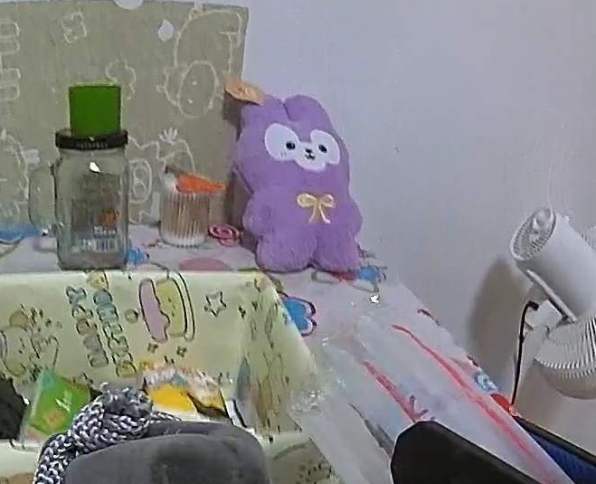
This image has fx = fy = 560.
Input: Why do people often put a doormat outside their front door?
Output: People use a doormat so they can wipe dirt and water off their shoes before going inside.
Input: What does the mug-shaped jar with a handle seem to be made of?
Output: It seems to be made of clear glass or a similar see-through material.
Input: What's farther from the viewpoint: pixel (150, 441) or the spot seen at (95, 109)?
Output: spot seen at (95, 109)
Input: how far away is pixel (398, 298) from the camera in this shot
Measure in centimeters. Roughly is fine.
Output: 59
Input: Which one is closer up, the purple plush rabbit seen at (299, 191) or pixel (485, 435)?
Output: pixel (485, 435)
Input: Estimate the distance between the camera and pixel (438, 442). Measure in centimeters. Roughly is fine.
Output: 10
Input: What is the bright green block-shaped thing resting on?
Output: It is on top of the dark lid of the clear jar with a handle.
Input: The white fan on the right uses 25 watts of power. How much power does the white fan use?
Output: The white fan uses 25 watts.
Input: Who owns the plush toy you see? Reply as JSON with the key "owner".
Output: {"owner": "can't tell from the photo"}
